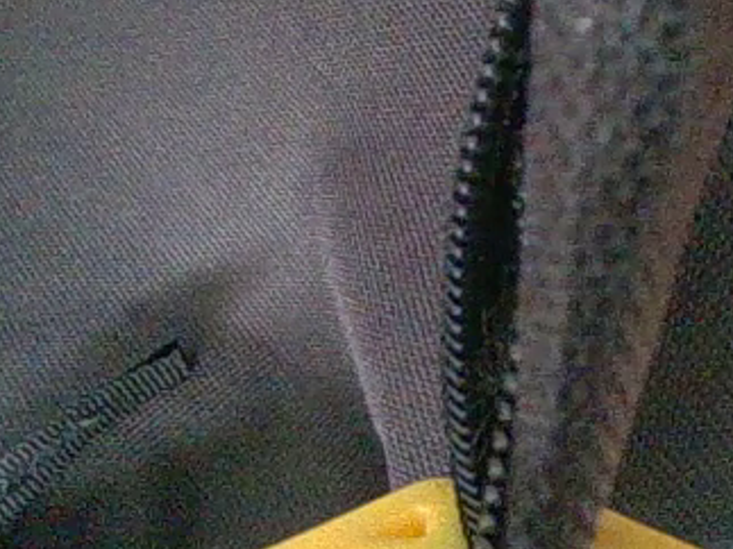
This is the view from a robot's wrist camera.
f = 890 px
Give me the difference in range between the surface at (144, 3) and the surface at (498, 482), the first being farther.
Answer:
around 10.2 centimetres
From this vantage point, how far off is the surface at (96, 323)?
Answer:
around 16.2 centimetres
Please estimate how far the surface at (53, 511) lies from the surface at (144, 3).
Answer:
around 8.7 centimetres
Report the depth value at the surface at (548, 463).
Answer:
around 5.3 centimetres
